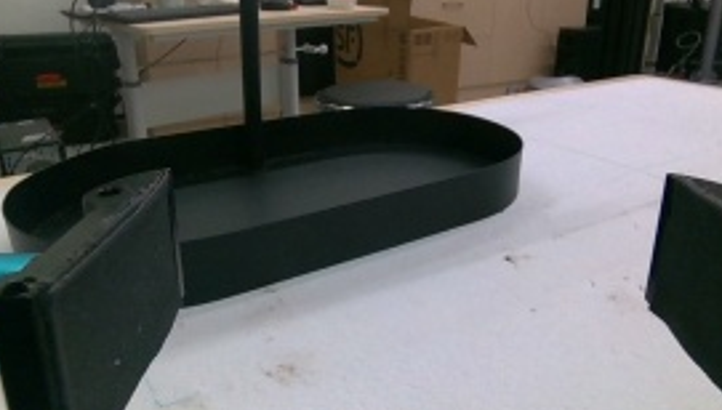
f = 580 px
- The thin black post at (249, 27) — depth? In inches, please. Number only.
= 13.9
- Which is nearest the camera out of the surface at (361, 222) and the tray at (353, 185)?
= surface at (361, 222)
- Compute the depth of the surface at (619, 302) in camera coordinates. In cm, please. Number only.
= 24.8
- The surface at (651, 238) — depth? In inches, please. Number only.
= 11.9
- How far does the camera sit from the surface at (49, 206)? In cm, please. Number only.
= 31.7
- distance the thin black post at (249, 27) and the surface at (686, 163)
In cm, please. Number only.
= 31.6
